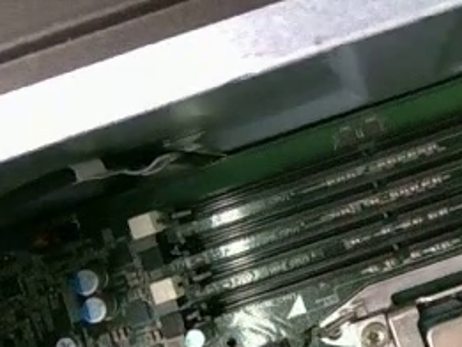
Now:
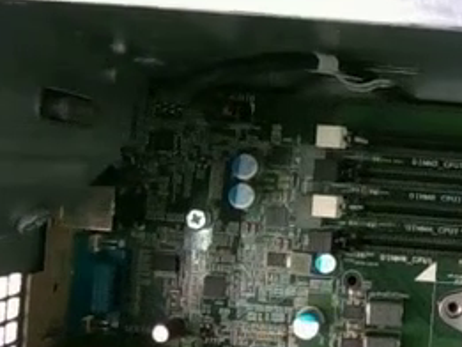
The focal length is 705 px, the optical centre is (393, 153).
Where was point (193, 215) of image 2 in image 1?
[62, 344]
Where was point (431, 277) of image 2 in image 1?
[301, 309]
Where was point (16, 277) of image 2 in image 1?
out of view
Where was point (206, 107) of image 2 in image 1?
[34, 241]
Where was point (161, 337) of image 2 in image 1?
out of view
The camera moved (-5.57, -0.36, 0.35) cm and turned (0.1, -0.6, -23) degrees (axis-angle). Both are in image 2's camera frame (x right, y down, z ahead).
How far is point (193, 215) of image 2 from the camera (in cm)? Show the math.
Same point in image 1: (62, 344)
Lens distortion: small
Corrected for the turn = (62, 344) rotated by (-0.1, 0.6, 23) degrees = (22, 202)
Disparity in x = 22 - 193 = -171 px
Pixels from centre = 22 - 393 = -371 px
Depth = (focal length * move right - pixels from centre * move ahead) / disparity = (705 * (-5.57) - (-371) * 0.35) / (-171) = (-3926.85 - (-129.85)) / (-171) = -3797 / (-171) = 22.2 cm
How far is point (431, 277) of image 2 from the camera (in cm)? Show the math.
Same point in image 1: (301, 309)
Lens distortion: small
Corrected for the turn = (301, 309) rotated by (-0.1, 0.6, 23) degrees = (255, 263)
Disparity in x = 255 - 431 = -176 px
Pixels from centre = 255 - 393 = -138 px
Depth = (focal length * move right - pixels from centre * move ahead) / disparity = (705 * (-5.57) - (-138) * 0.35) / (-176) = (-3926.85 - (-48.3)) / (-176) = -3878.55 / (-176) = 22.0 cm
